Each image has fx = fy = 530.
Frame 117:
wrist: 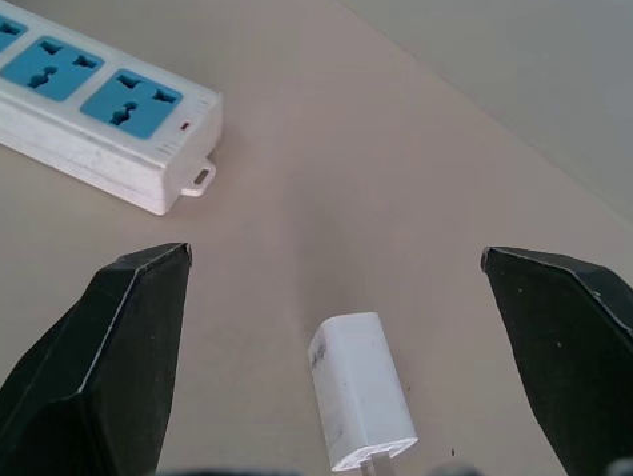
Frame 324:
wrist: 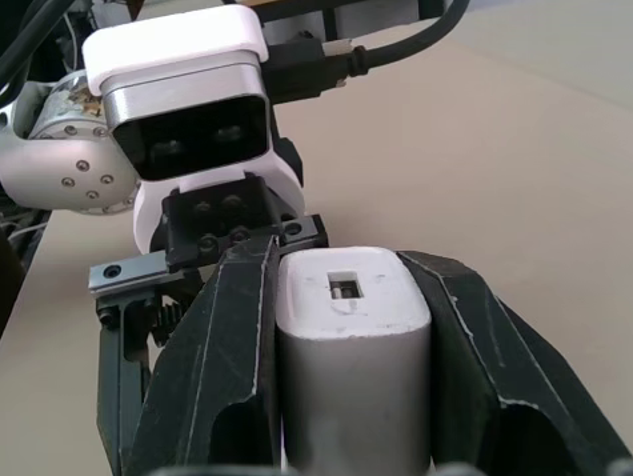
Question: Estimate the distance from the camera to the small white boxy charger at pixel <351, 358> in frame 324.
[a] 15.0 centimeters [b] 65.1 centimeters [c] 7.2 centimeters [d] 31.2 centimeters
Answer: [c] 7.2 centimeters

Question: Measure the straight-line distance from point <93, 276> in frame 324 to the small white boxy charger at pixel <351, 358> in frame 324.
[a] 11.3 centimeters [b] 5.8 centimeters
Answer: [a] 11.3 centimeters

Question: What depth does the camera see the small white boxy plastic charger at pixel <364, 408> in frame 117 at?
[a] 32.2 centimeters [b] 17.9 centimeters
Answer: [b] 17.9 centimeters

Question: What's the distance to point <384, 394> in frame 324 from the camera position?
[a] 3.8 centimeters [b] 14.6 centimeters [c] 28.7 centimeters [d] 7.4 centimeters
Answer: [d] 7.4 centimeters

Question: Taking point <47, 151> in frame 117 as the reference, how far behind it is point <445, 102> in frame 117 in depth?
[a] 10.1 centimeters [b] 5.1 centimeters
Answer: [a] 10.1 centimeters

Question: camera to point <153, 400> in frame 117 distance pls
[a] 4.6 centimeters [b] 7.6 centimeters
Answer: [b] 7.6 centimeters

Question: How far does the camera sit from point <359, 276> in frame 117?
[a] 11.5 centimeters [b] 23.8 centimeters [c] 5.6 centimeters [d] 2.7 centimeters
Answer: [b] 23.8 centimeters

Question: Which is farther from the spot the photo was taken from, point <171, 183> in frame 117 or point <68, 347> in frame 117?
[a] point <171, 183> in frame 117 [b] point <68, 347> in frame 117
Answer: [a] point <171, 183> in frame 117

